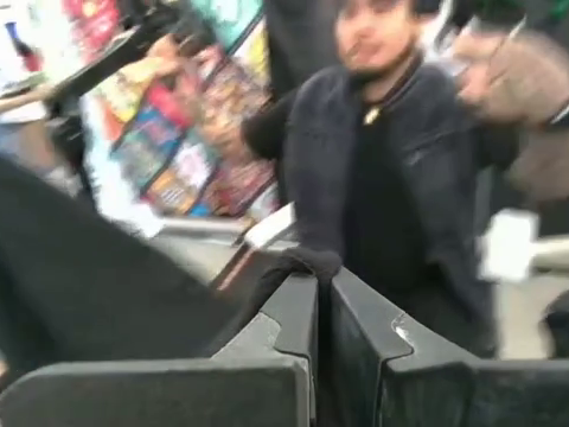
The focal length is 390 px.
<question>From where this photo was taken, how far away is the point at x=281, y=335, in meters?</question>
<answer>Depth: 0.066 m.</answer>
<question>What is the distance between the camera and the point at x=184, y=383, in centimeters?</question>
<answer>It's 3.5 cm away.</answer>
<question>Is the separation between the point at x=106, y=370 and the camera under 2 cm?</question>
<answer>no</answer>
